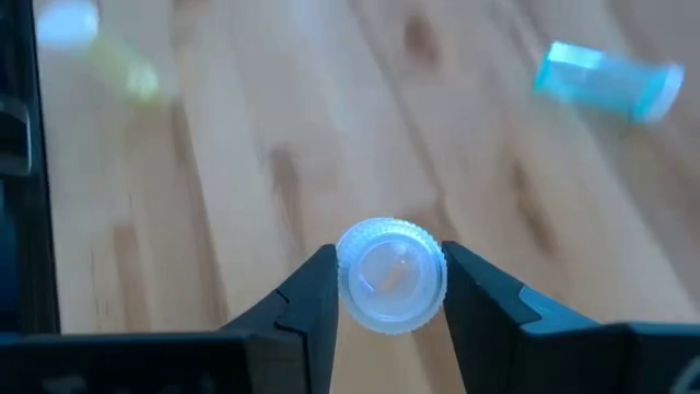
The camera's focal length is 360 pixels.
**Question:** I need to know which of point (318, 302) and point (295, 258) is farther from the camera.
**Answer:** point (295, 258)

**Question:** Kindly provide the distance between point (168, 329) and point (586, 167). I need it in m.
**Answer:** 0.240m

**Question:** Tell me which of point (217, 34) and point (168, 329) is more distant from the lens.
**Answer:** point (217, 34)

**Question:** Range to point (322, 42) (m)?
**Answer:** 0.226m

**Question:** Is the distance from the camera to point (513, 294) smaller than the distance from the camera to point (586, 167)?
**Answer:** yes

